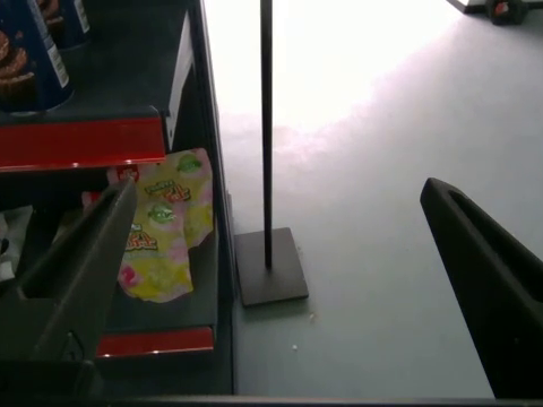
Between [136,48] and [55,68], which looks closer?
[55,68]

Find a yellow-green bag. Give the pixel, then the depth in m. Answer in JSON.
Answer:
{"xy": [165, 226], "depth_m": 0.553}

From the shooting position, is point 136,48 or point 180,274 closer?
point 136,48

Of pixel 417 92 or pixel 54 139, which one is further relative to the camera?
pixel 417 92

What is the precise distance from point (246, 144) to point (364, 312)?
957 mm

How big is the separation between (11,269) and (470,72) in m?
2.531

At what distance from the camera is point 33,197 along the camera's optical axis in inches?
29.79

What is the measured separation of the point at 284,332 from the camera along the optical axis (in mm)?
1197

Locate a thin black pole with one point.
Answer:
(267, 135)

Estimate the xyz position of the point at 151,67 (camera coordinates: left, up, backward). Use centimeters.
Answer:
(12.3, 13.9, -37.0)

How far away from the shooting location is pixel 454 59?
2406 millimetres

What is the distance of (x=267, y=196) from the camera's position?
105.9 cm

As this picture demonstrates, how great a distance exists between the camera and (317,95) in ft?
6.855

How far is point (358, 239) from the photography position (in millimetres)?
1464

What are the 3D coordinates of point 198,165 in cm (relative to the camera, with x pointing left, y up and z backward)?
(13.0, 6.6, -64.7)

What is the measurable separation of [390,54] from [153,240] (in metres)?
2.287

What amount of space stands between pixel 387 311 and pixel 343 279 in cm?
17.6

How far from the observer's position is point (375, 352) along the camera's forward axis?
3.845 ft

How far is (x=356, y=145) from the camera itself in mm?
1833
